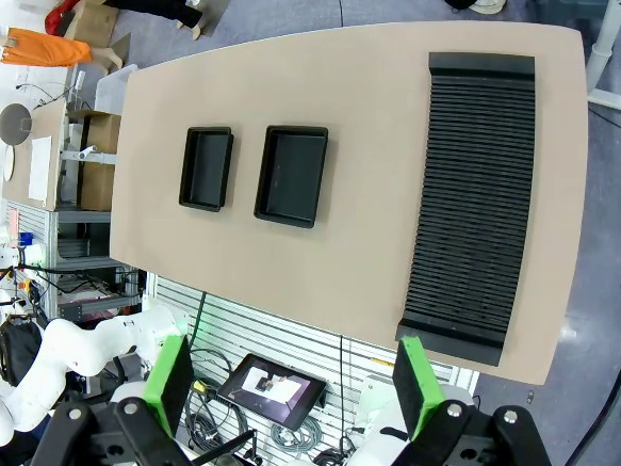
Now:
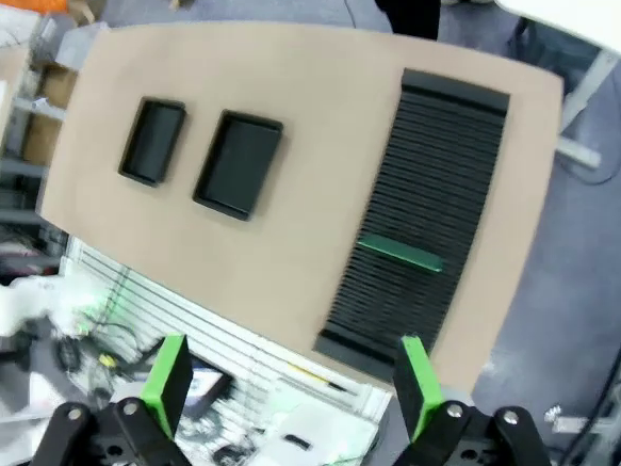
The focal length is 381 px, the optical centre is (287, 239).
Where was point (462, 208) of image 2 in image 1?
[513, 177]
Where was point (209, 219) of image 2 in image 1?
[275, 232]
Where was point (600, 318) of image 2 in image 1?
out of view
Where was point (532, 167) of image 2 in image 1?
[570, 125]
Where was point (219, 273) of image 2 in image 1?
[293, 282]
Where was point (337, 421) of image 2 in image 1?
hidden
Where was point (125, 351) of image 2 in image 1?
[217, 374]
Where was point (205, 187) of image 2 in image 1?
[265, 203]
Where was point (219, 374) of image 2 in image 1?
[310, 381]
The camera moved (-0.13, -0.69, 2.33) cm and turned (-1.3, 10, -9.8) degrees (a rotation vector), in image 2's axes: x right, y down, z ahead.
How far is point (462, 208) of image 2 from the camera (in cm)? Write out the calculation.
Match in image 1: (513, 177)
Lens distortion: too large to triangulate
Estimated depth ≈ 53.7 cm
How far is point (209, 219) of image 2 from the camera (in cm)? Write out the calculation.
Match in image 1: (275, 232)
Lens distortion: small
Without the rotation = (275, 232) rotated by (1.3, -10, 9.8) degrees = (210, 215)
Disparity in y = 215 − 219 = -4 px, too small to triangulate
Estimated depth ≈ 74.0 cm
